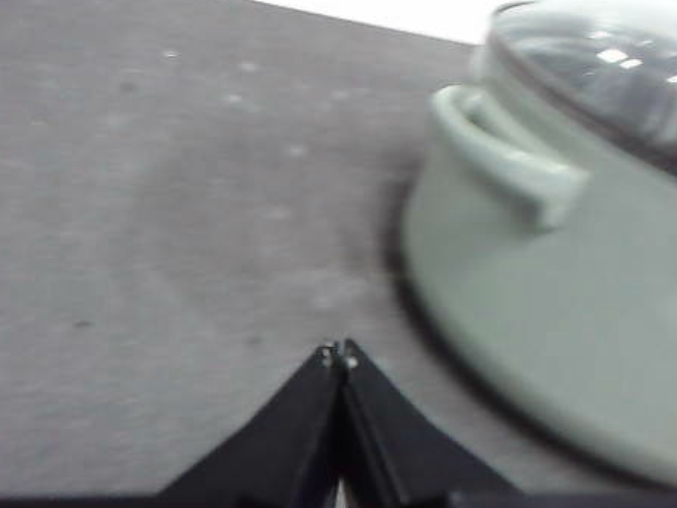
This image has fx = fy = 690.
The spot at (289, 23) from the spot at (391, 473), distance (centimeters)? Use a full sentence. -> The real-world distance between the spot at (289, 23) and the spot at (391, 473) is approximately 68.1cm.
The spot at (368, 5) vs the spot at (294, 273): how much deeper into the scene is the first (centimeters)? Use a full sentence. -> Subtracting the depth of the spot at (294, 273) from that of the spot at (368, 5) gives 42.7cm.
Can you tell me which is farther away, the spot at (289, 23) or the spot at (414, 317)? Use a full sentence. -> Of the spot at (289, 23) and the spot at (414, 317), the one farther from the camera is the spot at (289, 23).
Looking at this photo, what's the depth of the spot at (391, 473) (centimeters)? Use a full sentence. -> In camera coordinates, the spot at (391, 473) has a depth of 8.4cm.
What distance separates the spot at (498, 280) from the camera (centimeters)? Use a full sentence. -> The range from the camera to the spot at (498, 280) is 28.6cm.
